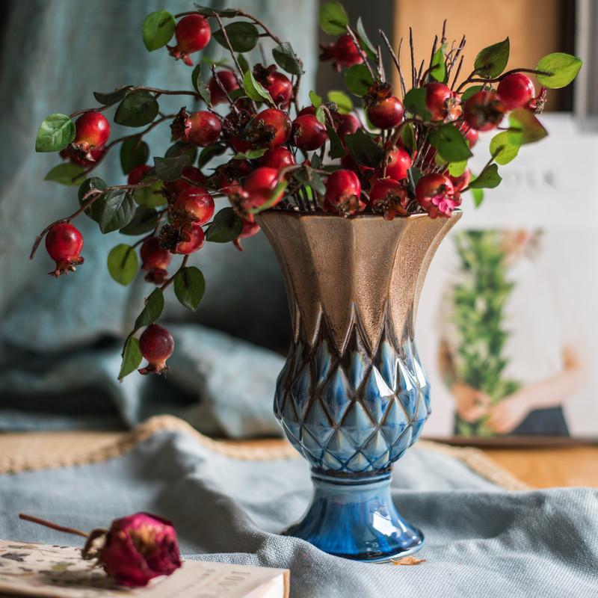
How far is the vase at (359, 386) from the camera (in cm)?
93.7
